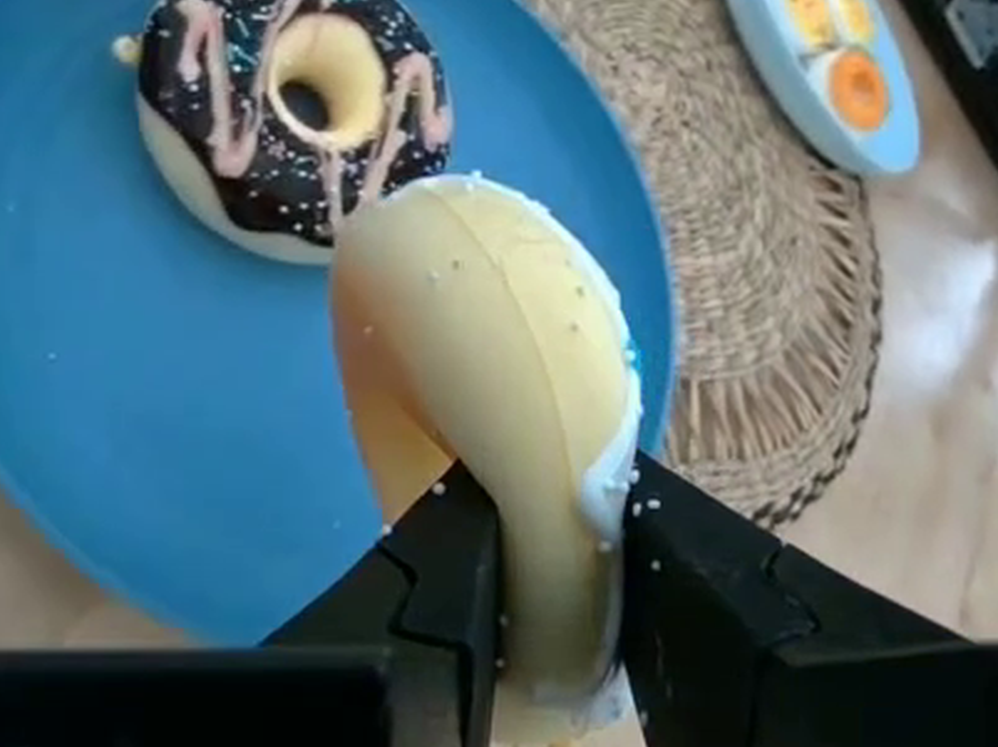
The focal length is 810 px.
Which horizontal direction in the image must a gripper holding the chocolate donut at pixel (276, 21) go to deliver it to the white-frosted donut at pixel (487, 356), left or right?
Right.
Quick one: tapping the white-frosted donut at pixel (487, 356) to move it nearer the chocolate donut at pixel (276, 21). left or right side, as seen in the image?
Right.
Would a rightward sideways sweep of the gripper, in the camera's view, be the direction that could clip the orange donut at pixel (855, 83)?
Yes.
Which way should the wrist camera pan, right or left, to bring the orange donut at pixel (855, 83) to the middle of the image?
Right.
If a point cloud filter discards everything beyond a cutoff distance, which of the orange donut at pixel (855, 83) or the chocolate donut at pixel (276, 21) could survive while the other is cut?
The chocolate donut.
If you spun the picture half a turn, which of the chocolate donut at pixel (276, 21) or the white-frosted donut at pixel (487, 356) would sit lower in the frame?
The chocolate donut.
